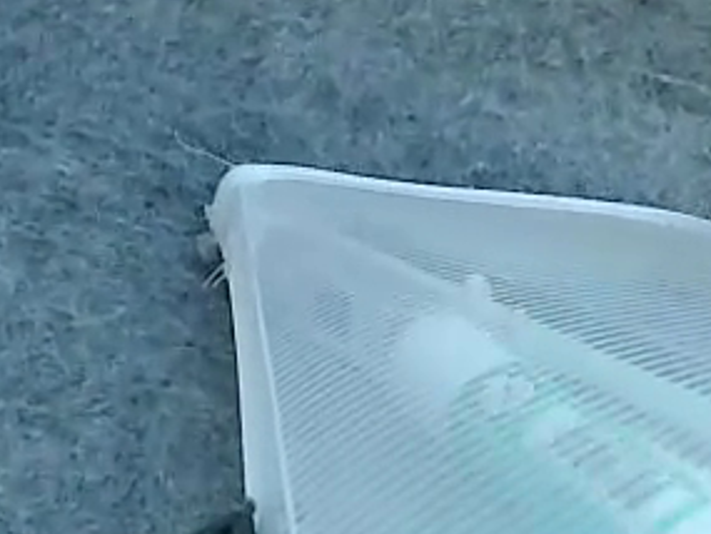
Length of the straight line joining the surface at (223, 383) and the surface at (78, 495)? I need it in metres. Roughly is fine. Leave out the unit. 0.04
What's the range from the camera to the surface at (198, 188)? I need it in metres. Roughly is fine. Leave out the unit. 0.28
In this image, is the surface at (223, 383) over 0.46 m away from the camera? (yes/no) No
How far does the camera sit from the surface at (505, 238)? I need it in metres. Roughly is fine. Leave out the unit. 0.27
Camera distance of the surface at (485, 93)? I need it in metres. Roughly is fine. Leave out the unit. 0.29
What's the depth to the surface at (382, 198)? I need it in metres. Roughly is fine. Leave out the unit. 0.28
What's the range from the camera to the surface at (542, 43)? I need it in metres. Roughly is fine. Leave out the unit. 0.30
does the surface at (78, 495) exceed 0.5 m in distance from the camera
(yes/no) No
